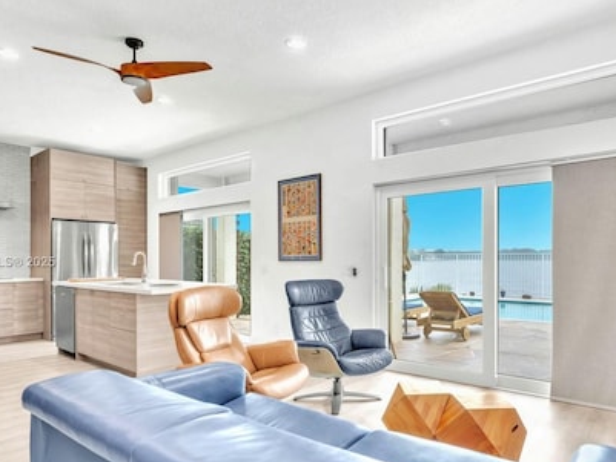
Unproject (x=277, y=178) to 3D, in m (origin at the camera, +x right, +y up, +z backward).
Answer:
(-0.35, 0.62, -5.74)

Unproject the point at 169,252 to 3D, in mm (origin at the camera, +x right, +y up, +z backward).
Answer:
(-2170, -365, -7648)

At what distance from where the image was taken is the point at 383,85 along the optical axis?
4621 mm

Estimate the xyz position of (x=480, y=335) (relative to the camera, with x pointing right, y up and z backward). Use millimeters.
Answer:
(1556, -943, -4010)

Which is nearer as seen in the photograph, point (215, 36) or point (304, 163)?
point (215, 36)

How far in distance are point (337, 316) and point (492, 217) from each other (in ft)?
5.29

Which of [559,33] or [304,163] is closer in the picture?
[559,33]

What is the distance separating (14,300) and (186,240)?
94.6 inches

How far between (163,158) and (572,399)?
6657 mm

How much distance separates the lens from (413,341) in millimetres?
4546

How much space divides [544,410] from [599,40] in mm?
2764

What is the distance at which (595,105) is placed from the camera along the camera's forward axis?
14.0ft

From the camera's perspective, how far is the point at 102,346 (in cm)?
494

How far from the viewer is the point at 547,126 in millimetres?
4593

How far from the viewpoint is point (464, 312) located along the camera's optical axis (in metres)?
4.14

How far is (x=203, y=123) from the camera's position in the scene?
238 inches

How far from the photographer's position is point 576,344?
11.2 feet

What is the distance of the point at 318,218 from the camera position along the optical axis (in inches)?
204

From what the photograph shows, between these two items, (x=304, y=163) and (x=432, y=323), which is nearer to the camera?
(x=432, y=323)

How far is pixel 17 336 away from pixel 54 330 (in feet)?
3.22

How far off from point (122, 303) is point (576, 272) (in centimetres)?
410

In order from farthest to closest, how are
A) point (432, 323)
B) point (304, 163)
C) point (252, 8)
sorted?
point (304, 163), point (432, 323), point (252, 8)

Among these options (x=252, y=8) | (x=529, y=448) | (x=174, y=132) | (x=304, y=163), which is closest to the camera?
(x=529, y=448)
